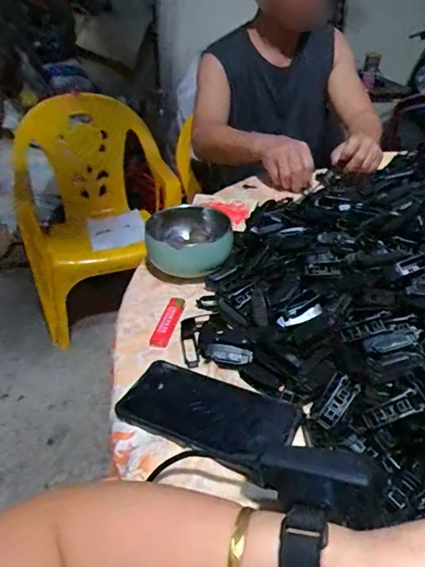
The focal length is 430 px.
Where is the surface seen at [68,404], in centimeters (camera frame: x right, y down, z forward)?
(-46.4, 39.0, 137.6)

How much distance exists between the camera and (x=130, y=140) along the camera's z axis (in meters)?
1.67

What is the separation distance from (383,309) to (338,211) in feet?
0.53

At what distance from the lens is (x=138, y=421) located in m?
0.40

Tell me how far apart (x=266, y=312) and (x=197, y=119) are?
82.1 centimetres

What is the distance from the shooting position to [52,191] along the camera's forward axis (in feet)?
6.20

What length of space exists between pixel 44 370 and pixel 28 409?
0.562 ft

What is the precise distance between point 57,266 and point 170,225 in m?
0.94

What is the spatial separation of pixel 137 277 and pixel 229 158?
767 millimetres

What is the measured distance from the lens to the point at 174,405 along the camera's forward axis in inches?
16.10

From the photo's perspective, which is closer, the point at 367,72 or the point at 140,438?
the point at 140,438

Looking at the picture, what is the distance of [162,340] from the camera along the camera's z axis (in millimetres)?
492

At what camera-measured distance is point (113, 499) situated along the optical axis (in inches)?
11.62

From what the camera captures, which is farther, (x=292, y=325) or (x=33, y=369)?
(x=33, y=369)

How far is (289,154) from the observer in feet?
2.63

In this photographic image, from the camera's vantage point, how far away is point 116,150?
172.2 cm

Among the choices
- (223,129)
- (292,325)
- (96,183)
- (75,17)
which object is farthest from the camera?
(75,17)

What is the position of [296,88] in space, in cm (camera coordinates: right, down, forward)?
(23.1, -53.4, 117.1)

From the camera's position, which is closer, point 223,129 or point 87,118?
point 223,129

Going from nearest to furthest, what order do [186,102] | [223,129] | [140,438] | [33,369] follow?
[140,438], [223,129], [33,369], [186,102]

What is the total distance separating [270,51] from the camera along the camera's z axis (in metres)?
1.08

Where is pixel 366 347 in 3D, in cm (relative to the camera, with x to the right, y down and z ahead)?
(14.3, 6.0, 39.9)

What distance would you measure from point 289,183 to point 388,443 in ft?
1.88
